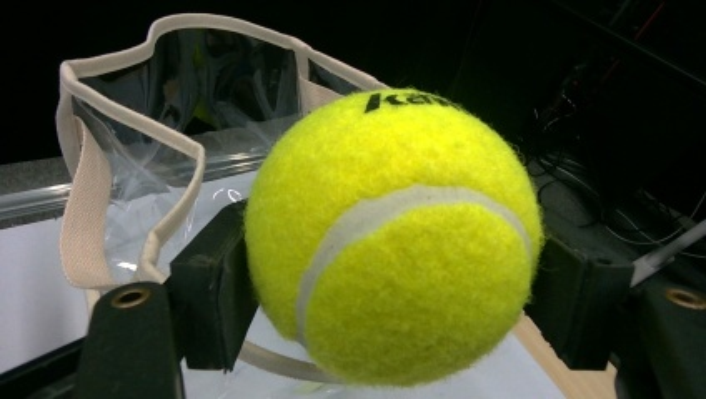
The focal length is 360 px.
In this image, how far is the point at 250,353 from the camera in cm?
12.1

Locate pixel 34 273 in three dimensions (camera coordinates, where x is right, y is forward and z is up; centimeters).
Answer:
(-28.8, 32.5, -6.8)

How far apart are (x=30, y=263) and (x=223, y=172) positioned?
197mm

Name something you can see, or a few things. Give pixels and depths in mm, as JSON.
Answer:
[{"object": "tennis ball", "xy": [392, 236], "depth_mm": 56}]

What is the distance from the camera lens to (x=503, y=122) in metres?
1.522

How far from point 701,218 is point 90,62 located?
6.551ft

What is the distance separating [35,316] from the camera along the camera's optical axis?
11.91 inches

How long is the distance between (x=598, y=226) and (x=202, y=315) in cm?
177.6

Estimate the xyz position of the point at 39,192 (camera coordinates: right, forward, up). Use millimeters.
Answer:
(-977, 1120, 22)

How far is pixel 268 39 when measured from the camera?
0.970 ft

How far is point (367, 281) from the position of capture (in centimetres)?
5.9

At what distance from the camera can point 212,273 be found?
0.066m

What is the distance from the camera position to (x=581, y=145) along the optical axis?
172.7cm

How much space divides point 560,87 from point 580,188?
46.7cm

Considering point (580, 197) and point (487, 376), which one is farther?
point (580, 197)

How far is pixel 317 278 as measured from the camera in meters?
0.062

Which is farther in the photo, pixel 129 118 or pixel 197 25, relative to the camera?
pixel 197 25

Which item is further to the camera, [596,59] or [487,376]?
[596,59]
